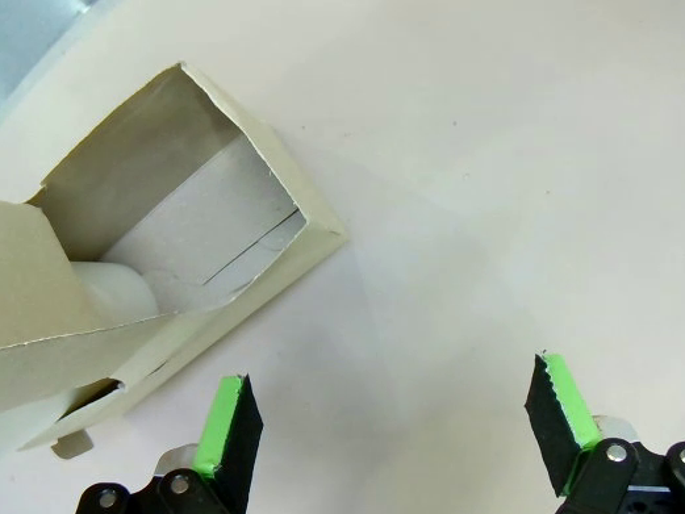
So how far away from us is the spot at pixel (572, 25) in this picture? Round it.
about 23 cm
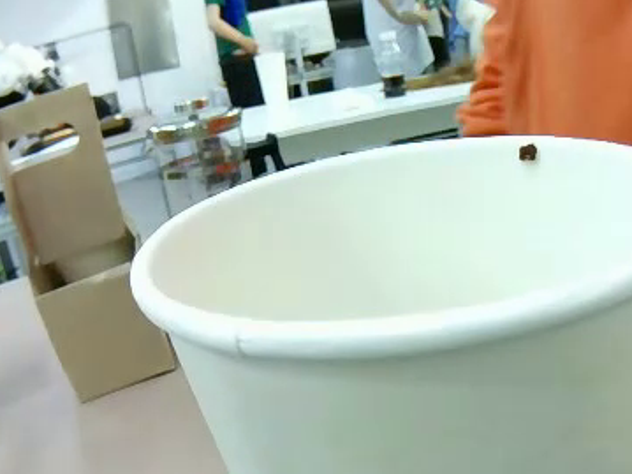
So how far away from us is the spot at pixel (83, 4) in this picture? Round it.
about 564 cm
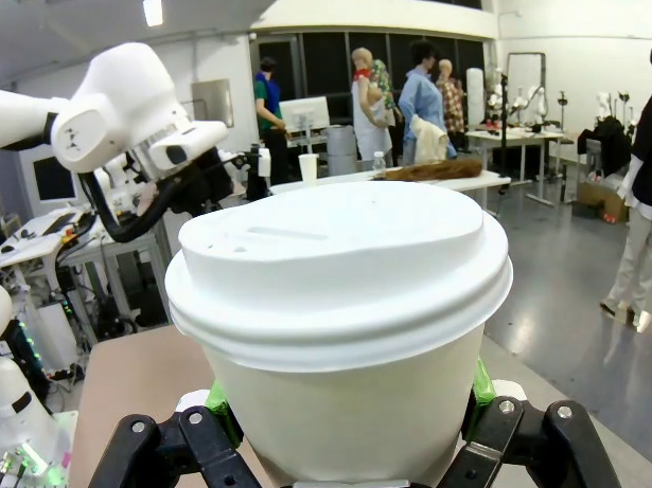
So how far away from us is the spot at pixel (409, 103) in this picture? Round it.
about 266 cm
